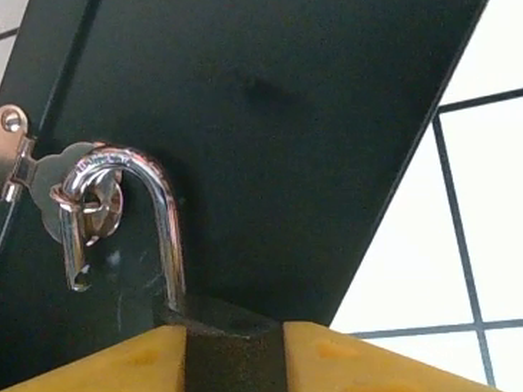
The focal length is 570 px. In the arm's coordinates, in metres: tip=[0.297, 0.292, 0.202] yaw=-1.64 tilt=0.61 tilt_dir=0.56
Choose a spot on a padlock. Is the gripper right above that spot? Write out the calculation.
Padlock: at (231, 364)
Going straight down, the gripper lands at: (235, 356)
Error right in the picture ≈ 0.002 m
Error up in the picture ≈ 0.001 m
Picture right, in the arm's axes = (cos(yaw), sin(yaw)) = (cos(-1.64), sin(-1.64)) = (-0.069, -0.998)
Picture up, in the arm's axes = (-sin(yaw), cos(yaw)) = (0.998, -0.069)
Move = error right × picture right + error up × picture up = 0.002 × (-0.069, -0.998) + 0.001 × (0.998, -0.069) = (0.001, -0.002) m
Target = tip + move = (0.297, 0.292) + (0.001, -0.002) = (0.298, 0.290) m
Distance to move = √(0.001² + (-0.002)²) = 0.002 m
Lined up (within 0.02 m)? 0.002 < 0.02, so yes
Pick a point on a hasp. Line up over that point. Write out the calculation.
Hasp: at (10, 158)
Going straight down, the gripper lands at: (235, 356)
Error right in the picture ≈ -0.059 m
Error up in the picture ≈ 0.034 m
Picture right, in the arm's axes = (cos(yaw), sin(yaw)) = (cos(-1.64), sin(-1.64)) = (-0.069, -0.998)
Picture up, in the arm's axes = (-sin(yaw), cos(yaw)) = (0.998, -0.069)
Move = error right × picture right + error up × picture up = -0.059 × (-0.069, -0.998) + 0.034 × (0.998, -0.069) = (0.038, 0.057) m
Target = tip + move = (0.297, 0.292) + (0.038, 0.057) = (0.335, 0.349) m
Distance to move = √(0.038² + 0.057²) = 0.069 m
Already lined up (within 0.02 m)? 0.069 ≥ 0.02, so no
